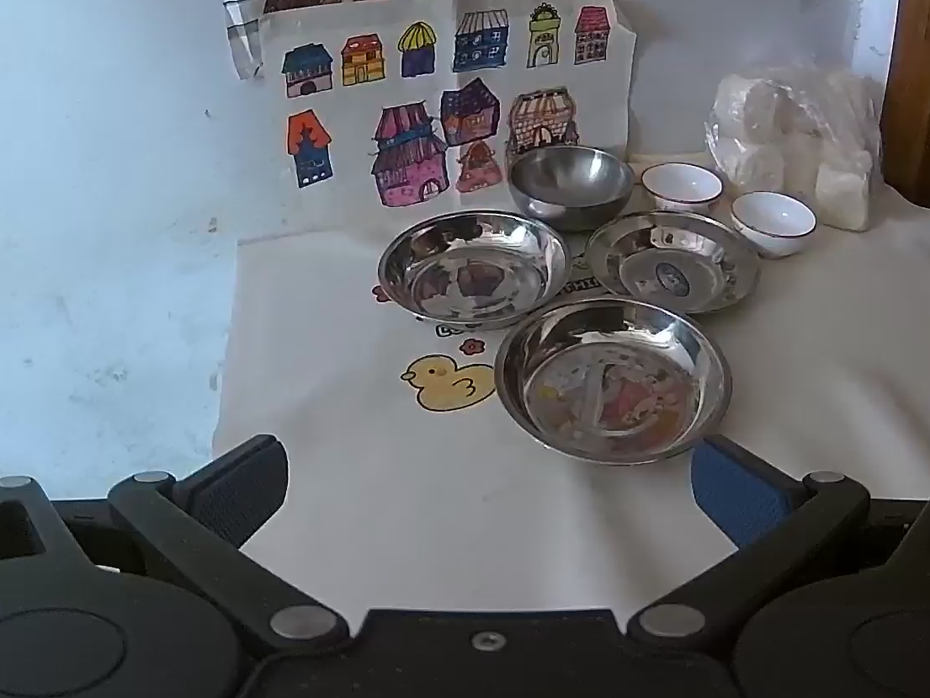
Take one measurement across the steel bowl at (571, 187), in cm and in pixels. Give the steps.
Actual size ~ 12.3 cm
Opposite edges: (509, 184), (630, 193)
Size in pixels = sqrt((630 - 509)**2 + (193 - 184)**2) = 121 px
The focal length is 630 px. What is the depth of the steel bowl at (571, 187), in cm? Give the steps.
Distance = focal length * actual size / size in pixels = 630 * 12.3 / 121 = 64.0 cm
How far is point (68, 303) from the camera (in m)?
0.635
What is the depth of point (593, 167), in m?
0.660
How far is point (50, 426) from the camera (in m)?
0.725
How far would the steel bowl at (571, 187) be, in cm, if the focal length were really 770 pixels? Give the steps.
Distance = focal length * actual size / size in pixels = 770 * 12.3 / 121 = 78.3 cm
